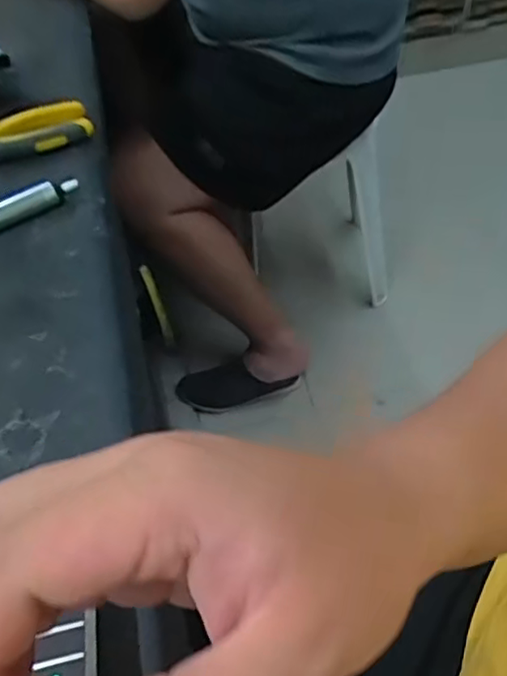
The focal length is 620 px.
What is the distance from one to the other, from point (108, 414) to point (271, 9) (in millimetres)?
839

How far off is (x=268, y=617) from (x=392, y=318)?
66.02 inches

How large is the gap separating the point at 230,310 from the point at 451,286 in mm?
781

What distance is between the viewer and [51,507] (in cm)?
15.1

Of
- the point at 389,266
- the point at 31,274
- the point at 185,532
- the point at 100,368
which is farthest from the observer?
the point at 389,266

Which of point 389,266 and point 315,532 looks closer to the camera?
point 315,532

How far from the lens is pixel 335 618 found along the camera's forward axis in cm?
14.7

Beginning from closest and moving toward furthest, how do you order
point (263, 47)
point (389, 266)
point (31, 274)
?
point (31, 274) < point (263, 47) < point (389, 266)

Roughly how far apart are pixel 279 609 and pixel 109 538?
44 millimetres

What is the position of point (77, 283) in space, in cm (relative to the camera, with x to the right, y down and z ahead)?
(-13.5, -3.6, 52.6)

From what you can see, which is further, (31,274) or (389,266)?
(389,266)

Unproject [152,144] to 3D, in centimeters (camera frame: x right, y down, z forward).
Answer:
(-15.5, -29.5, 111.9)

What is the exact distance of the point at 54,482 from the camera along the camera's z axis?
0.535 ft

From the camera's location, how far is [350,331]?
1.770 metres

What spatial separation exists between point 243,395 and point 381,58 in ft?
2.192

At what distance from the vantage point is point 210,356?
1355 millimetres

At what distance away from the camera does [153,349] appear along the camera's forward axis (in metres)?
1.387

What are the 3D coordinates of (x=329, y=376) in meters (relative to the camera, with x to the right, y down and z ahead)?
(0.228, 0.126, 1.856)

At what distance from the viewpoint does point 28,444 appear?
1.358 ft

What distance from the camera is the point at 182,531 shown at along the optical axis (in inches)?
5.68

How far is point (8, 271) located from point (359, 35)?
81.6cm

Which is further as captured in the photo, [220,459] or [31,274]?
[31,274]

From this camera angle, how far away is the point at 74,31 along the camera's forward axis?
873 millimetres
